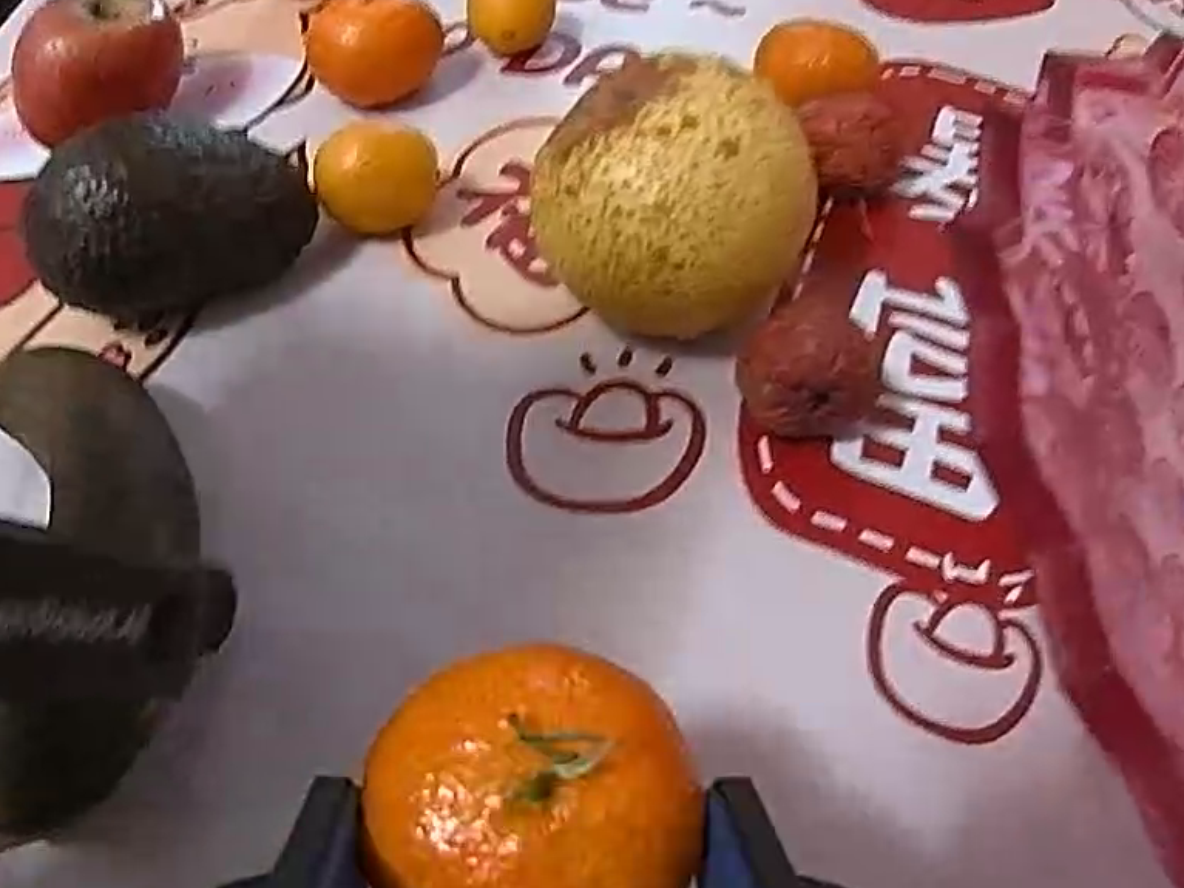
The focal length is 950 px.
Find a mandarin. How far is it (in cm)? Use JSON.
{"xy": [530, 837], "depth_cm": 10.1}
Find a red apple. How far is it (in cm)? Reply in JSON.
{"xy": [98, 57], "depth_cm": 25.5}
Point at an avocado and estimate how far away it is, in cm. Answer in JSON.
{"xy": [167, 212], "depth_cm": 21.4}
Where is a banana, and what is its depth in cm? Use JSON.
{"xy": [98, 482], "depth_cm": 18.8}
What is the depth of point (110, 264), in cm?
21.6
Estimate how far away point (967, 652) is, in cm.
18.1
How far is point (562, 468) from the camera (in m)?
0.210
